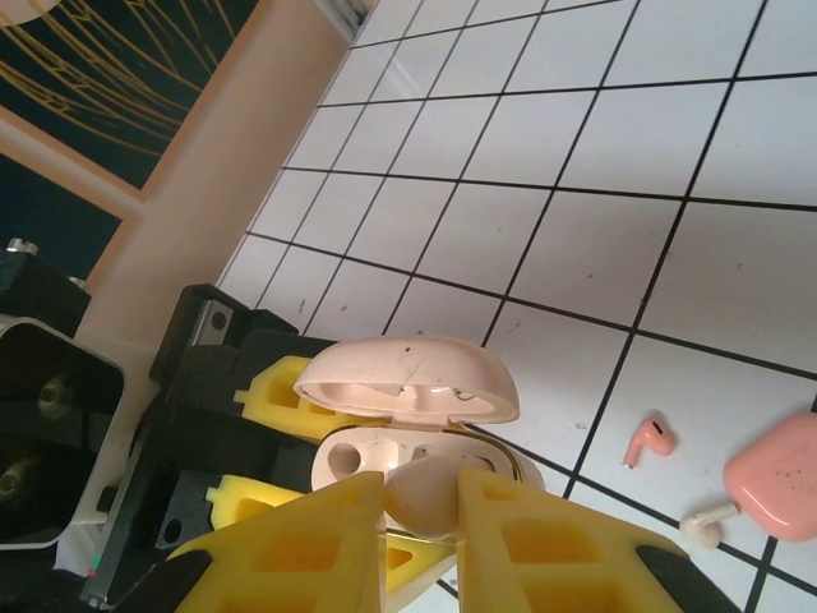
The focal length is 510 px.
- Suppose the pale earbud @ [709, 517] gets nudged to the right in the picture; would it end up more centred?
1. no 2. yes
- 1
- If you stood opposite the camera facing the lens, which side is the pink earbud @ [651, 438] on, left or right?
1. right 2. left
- 2
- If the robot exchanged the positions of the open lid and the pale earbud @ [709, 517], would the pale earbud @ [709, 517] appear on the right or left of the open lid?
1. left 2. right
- 1
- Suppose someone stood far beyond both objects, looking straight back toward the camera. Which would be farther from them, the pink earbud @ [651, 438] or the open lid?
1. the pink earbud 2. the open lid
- 2
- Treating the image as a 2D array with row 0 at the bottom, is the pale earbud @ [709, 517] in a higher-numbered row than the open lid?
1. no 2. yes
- 1
